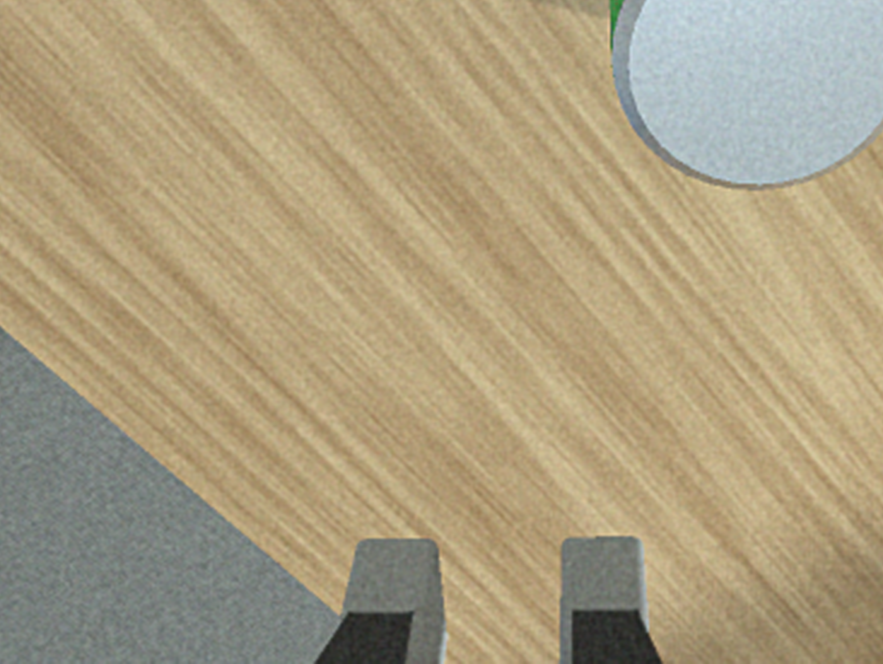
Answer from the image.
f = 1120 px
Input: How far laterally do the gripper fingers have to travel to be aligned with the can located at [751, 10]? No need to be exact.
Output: Right by 49 mm.
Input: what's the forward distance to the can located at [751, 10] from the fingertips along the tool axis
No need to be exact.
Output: 161 mm.
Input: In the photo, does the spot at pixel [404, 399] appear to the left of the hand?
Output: Yes.
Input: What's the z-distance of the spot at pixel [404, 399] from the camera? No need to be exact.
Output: 459 mm.
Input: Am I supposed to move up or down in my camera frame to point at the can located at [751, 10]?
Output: Up.
